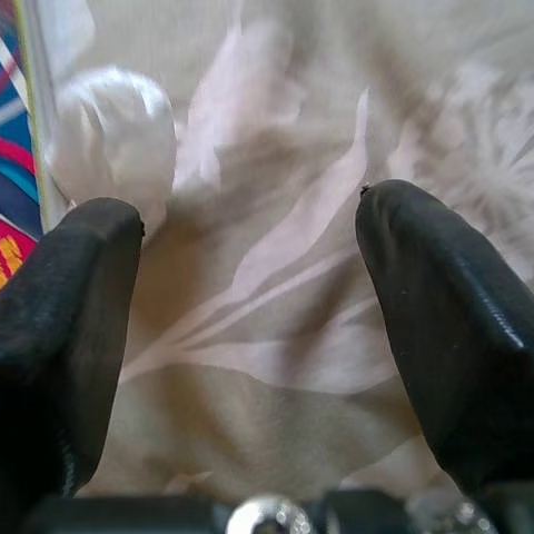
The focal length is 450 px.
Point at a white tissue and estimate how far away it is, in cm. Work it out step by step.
Position in the image: (111, 149)
Edges: (52, 136), (173, 159)
Apparent size = √((173 - 52)² + (159 - 136)²) = 123 px
Actual size ≈ 3.2 cm
Distance = focal length · actual size / apparent size = 450 · 3.2 / 123 = 11.7 cm
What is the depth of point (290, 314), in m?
0.115
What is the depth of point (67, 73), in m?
0.137
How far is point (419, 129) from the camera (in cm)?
11.6
